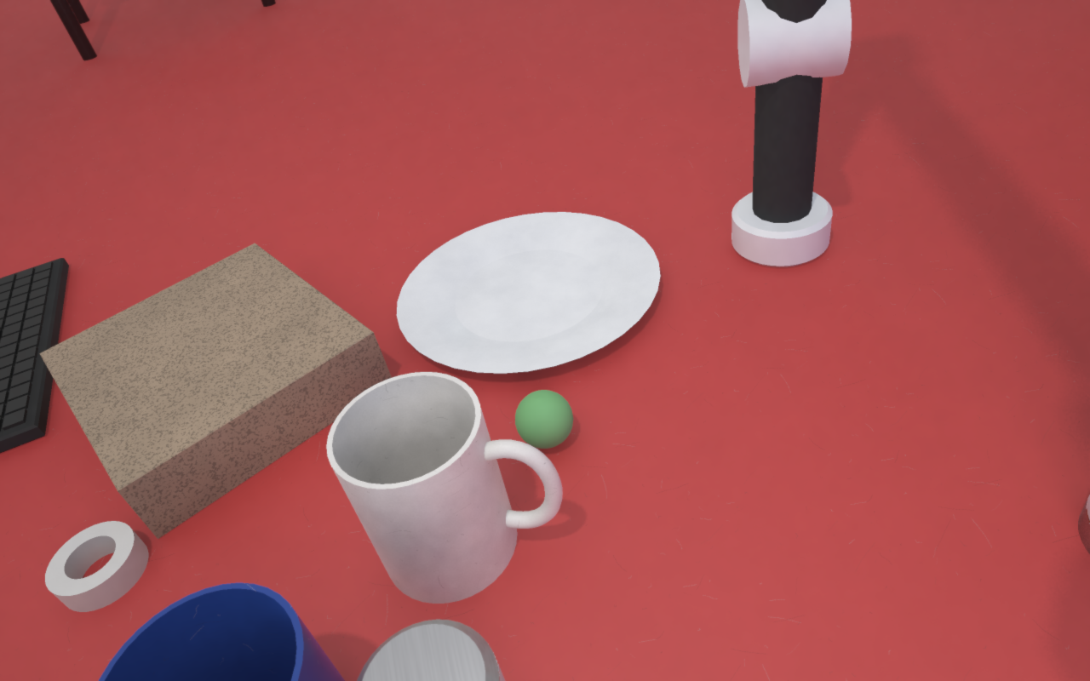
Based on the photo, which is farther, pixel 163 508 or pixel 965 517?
pixel 163 508

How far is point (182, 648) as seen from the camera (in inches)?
13.72

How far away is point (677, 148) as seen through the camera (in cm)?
81.3

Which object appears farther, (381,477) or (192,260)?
(192,260)

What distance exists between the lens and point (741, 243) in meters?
0.629

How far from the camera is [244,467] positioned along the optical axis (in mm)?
525

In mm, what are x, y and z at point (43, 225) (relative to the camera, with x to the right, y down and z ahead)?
(-628, -144, 922)

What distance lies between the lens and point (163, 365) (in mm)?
562

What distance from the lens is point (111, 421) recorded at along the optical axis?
520 millimetres

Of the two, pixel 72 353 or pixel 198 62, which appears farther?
pixel 198 62

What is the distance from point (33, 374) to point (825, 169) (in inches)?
29.91

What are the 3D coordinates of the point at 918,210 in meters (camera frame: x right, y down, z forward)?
(0.331, -0.115, 0.653)

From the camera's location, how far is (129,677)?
0.326 m

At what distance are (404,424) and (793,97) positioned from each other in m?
0.365

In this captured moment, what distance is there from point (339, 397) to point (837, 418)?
356mm

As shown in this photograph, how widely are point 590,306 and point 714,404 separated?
14.7cm

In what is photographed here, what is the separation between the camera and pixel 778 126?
1.829 feet
